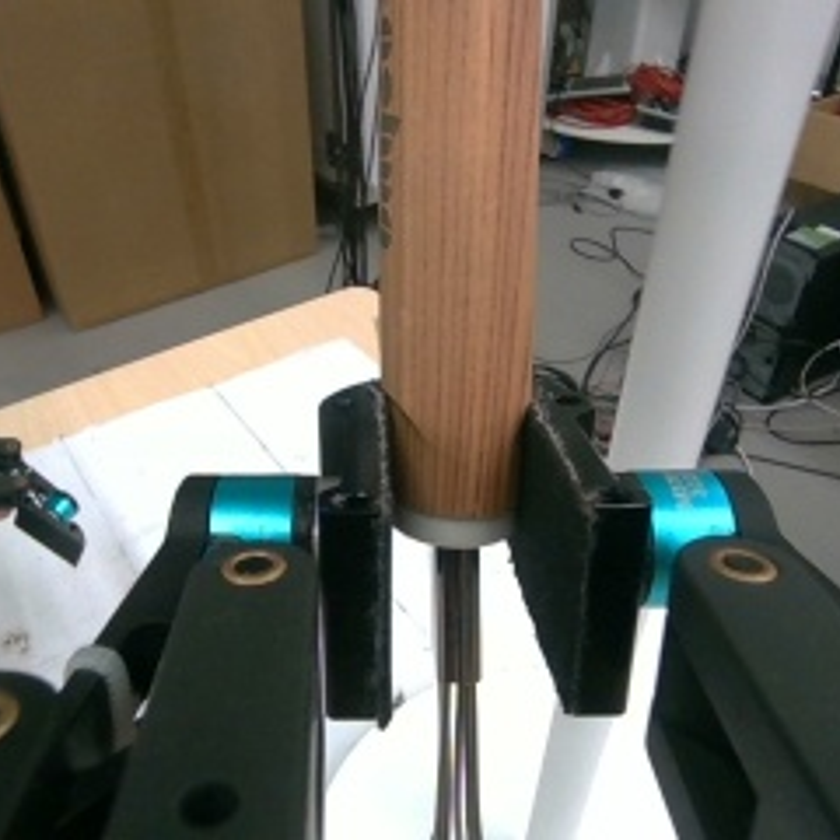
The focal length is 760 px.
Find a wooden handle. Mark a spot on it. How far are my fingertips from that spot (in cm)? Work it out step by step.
Where the fingertips would meet: pixel (430, 463), depth ≈ 11.2 cm
Wooden handle: pixel (446, 236), depth ≈ 8.7 cm
Ahead = object depth − fingertip depth = 8.7 − 11.2 = -2.5 cm
Right of the fingertips ≈ 0.0 cm
Down from the fingertips ≈ -2.7 cm
Straight-line distance = √(ahead² + right² + down²) = √((-2.5)² + 0.0² + (-2.7)²) = 3.7 cm
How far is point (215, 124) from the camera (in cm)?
192.8
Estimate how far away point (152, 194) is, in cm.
192.6
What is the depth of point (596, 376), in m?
1.818
